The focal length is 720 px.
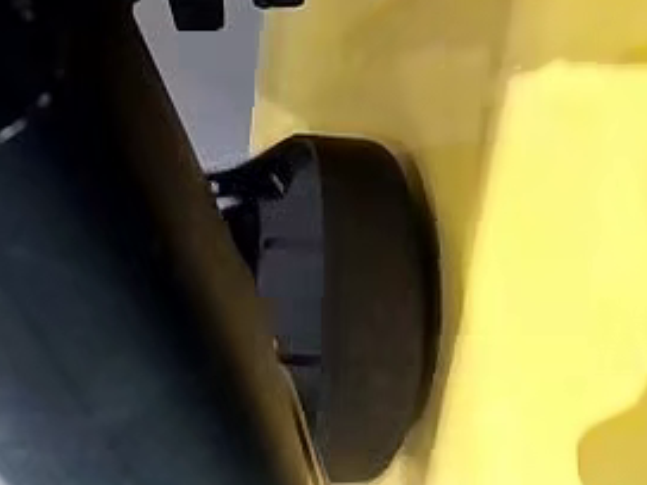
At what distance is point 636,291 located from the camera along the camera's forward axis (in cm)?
17.0

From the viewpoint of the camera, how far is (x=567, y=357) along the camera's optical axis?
0.192 m

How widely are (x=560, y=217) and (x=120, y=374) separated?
0.507 ft

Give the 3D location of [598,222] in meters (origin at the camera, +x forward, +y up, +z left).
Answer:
(0.180, 0.006, -0.063)

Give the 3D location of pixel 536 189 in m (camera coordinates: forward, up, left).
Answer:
(0.204, 0.015, -0.056)

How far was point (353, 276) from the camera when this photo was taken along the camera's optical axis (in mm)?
253

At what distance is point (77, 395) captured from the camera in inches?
2.38

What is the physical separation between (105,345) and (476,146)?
7.55 inches

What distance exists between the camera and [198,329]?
64 millimetres

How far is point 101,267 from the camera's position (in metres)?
0.055

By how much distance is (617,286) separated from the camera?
0.176 meters

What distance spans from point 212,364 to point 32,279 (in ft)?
0.064

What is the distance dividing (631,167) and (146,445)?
0.454 feet

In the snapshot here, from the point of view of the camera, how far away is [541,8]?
19.9cm

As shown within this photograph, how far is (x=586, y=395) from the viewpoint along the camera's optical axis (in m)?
0.186

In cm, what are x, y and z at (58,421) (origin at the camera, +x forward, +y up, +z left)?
(6.2, -1.6, 2.3)
